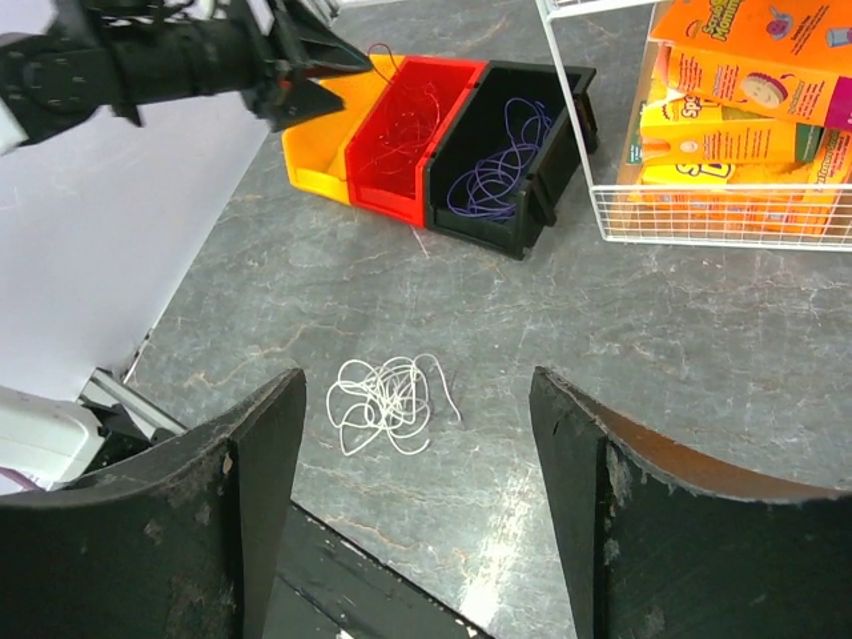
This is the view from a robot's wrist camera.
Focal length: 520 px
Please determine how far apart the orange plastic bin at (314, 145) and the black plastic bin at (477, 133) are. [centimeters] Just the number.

24

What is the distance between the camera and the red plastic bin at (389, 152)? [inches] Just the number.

24

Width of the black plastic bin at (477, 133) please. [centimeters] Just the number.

13

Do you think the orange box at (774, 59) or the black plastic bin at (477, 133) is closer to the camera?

orange box

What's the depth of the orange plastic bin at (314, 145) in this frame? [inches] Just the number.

27

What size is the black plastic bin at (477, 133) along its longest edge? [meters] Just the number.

0.18

